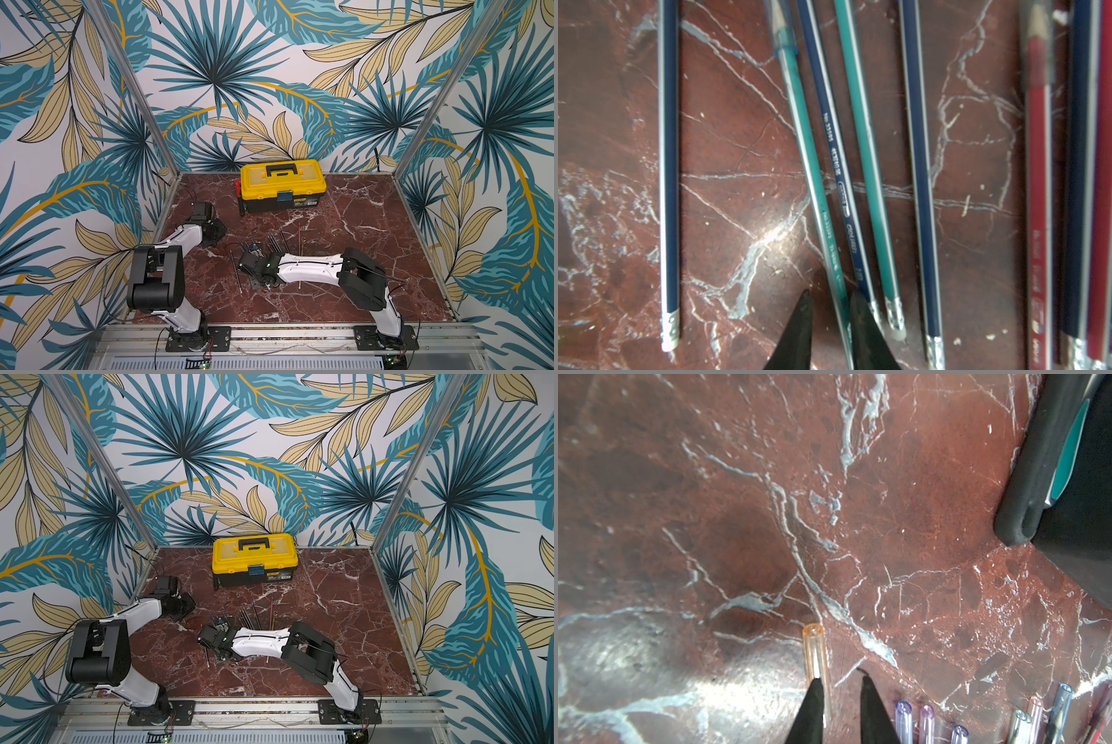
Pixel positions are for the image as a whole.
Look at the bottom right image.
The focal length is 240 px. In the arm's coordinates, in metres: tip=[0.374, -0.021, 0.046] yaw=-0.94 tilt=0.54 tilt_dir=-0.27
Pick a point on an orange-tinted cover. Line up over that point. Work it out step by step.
Orange-tinted cover: pixel (815, 652)
Where the gripper would land: (818, 654)
Error right in the picture ≈ -0.002 m
Error up in the picture ≈ 0.000 m
Picture right, in the arm's axes = (cos(yaw), sin(yaw)) = (cos(-0.94), sin(-0.94)) = (0.590, -0.808)
Picture up, in the arm's axes = (-sin(yaw), cos(yaw)) = (0.808, 0.590)
Move = error right × picture right + error up × picture up = -0.002 × (0.590, -0.808) + 0.000 × (0.808, 0.590) = (-0.001, 0.002) m
New position = tip + move = (0.374, -0.021) + (-0.001, 0.002) = (0.373, -0.019) m
Length of the move = √((-0.001)² + 0.002²) = 0.002 m
Already lined up (within 0.02 m)? 0.002 < 0.02, so yes
